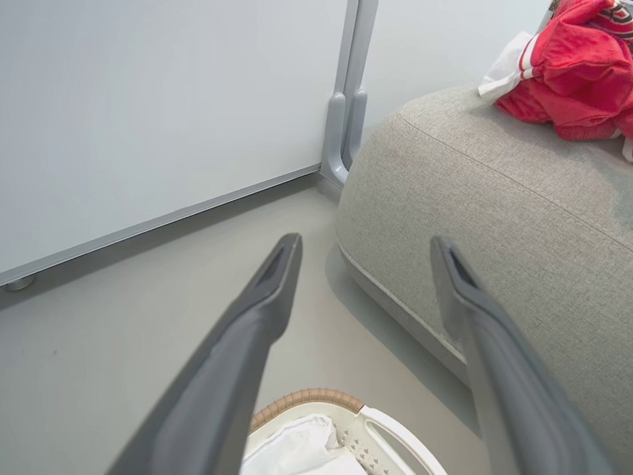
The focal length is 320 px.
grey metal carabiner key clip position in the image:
Not in this picture
